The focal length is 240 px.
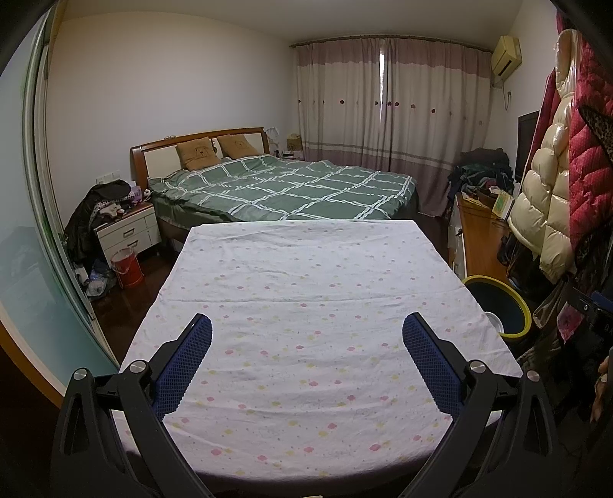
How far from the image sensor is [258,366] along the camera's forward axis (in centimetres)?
27.7

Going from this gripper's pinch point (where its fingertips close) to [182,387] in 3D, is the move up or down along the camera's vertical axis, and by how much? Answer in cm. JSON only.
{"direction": "down", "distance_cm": 1.9}

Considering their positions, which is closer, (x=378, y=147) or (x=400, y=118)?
(x=400, y=118)

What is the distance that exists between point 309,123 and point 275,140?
1.936 feet

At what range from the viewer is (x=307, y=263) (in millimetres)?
495

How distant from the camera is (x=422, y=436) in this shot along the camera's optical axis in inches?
7.03

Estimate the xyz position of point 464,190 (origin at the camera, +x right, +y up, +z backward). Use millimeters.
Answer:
(1579, 608, -1879)

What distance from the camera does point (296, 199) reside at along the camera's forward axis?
4.759 feet

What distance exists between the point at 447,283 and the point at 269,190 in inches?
56.21

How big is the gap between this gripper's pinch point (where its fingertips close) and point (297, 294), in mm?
279

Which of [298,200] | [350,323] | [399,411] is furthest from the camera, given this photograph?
[298,200]

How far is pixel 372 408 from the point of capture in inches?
8.75

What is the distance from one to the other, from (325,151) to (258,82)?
146.5 cm

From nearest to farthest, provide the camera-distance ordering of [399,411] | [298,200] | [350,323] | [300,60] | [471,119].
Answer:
[399,411]
[350,323]
[298,200]
[471,119]
[300,60]

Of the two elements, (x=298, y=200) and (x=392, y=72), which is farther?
(x=392, y=72)

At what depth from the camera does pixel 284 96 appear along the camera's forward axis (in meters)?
3.131

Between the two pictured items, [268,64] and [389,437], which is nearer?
[389,437]

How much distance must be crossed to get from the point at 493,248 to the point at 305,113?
326.9 centimetres

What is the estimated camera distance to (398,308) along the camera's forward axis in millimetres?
372

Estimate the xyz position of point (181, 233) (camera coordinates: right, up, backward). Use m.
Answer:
(-0.942, 0.144, -1.635)

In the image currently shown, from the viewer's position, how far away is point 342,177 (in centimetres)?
203.1

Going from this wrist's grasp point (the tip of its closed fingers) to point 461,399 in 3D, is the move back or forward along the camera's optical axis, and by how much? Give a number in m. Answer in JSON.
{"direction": "back", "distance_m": 0.076}

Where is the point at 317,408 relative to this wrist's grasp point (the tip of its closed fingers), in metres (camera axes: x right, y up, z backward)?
(0.016, -0.143, -0.096)

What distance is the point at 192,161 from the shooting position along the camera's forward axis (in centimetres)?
209.9

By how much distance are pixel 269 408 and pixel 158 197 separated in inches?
80.64

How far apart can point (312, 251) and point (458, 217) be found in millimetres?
1591

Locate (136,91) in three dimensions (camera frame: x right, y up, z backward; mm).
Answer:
(-1634, 1572, -1439)
